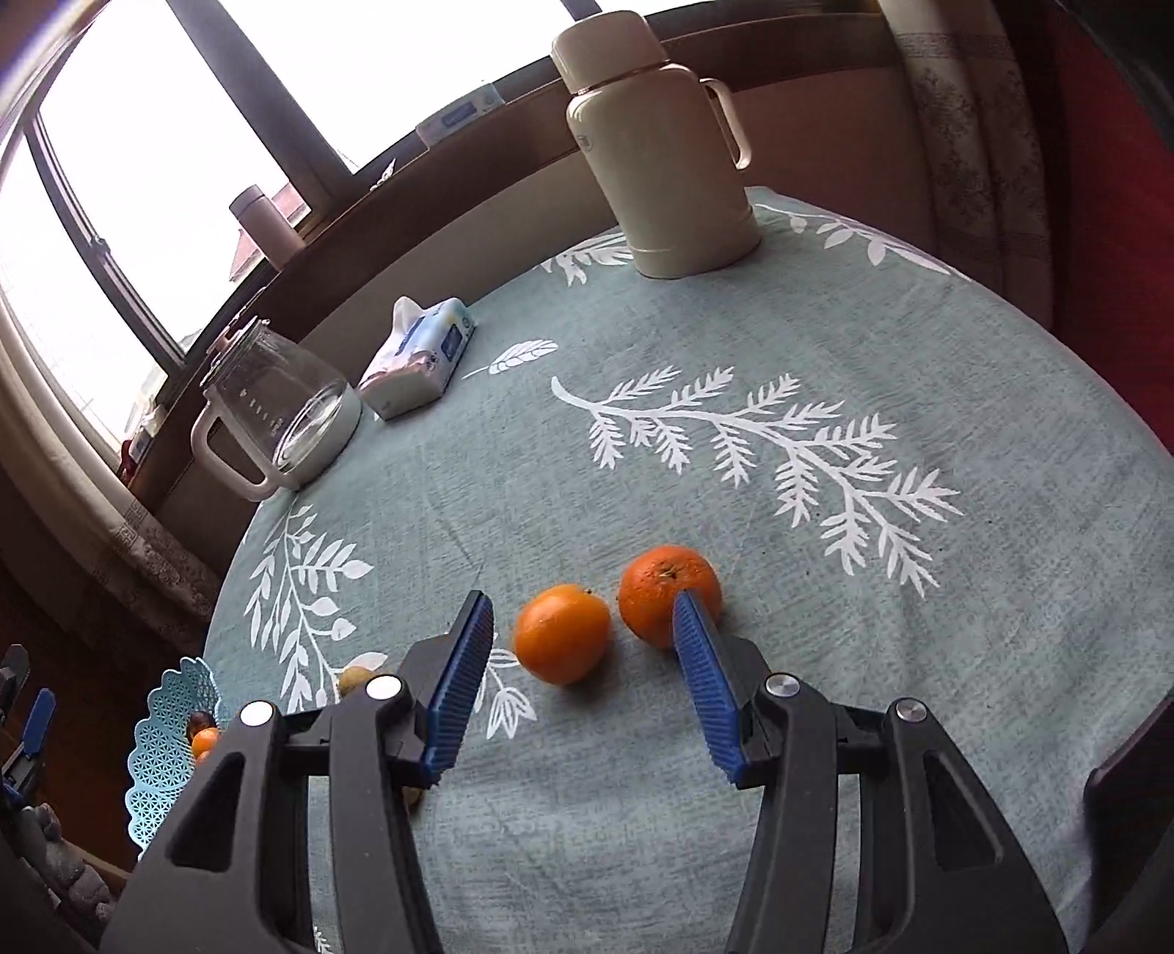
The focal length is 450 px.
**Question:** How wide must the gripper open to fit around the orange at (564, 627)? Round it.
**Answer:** 4 centimeters wide.

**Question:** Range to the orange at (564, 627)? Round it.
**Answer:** I'd estimate 17 centimeters.

